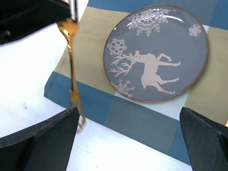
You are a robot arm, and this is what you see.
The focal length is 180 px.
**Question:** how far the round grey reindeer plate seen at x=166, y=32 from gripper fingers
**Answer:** ~0.269 m.

